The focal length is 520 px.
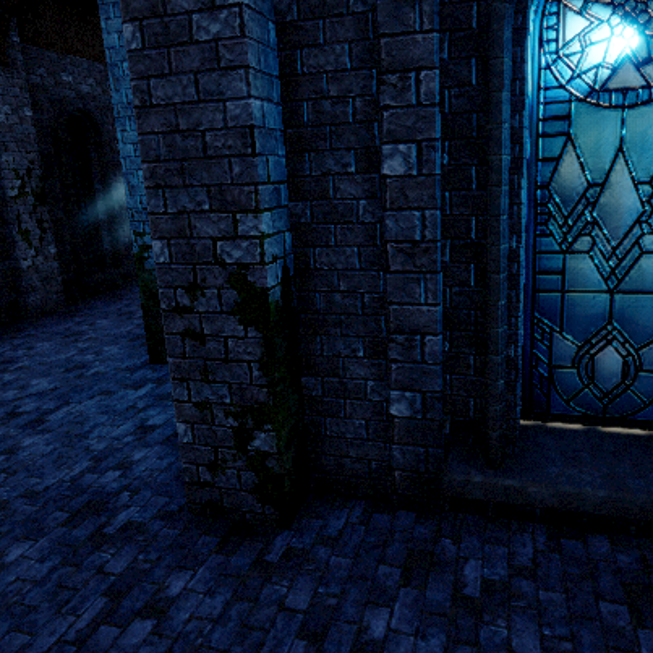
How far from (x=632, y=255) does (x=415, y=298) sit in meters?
1.68

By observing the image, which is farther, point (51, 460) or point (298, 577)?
point (51, 460)

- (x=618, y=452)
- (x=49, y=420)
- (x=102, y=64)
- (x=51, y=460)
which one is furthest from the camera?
(x=102, y=64)

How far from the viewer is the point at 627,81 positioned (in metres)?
3.45

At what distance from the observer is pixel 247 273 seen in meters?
3.89

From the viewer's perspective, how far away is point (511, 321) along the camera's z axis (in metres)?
3.79

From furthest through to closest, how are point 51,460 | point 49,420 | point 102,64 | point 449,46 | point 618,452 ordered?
point 102,64 → point 49,420 → point 51,460 → point 618,452 → point 449,46

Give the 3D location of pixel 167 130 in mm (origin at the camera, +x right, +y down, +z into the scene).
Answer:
(-1146, -1442, 3759)

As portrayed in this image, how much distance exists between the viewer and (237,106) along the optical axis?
3532 millimetres

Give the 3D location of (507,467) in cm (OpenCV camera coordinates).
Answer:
(140, 106, 396)

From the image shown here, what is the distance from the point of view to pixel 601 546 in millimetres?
3965

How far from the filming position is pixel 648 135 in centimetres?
351

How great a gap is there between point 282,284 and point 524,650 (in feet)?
9.53

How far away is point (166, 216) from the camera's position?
3.97 m

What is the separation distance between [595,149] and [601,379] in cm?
183

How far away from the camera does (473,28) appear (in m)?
3.34

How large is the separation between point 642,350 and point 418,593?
2.49 m

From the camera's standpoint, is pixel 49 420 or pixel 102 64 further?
pixel 102 64

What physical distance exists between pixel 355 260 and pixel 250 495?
7.05 ft

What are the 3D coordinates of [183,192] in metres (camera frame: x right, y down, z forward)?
(-1.05, -1.01, 3.86)

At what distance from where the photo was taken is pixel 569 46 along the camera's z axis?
3505mm

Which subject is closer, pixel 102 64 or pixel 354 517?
pixel 354 517

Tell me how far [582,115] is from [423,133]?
120cm
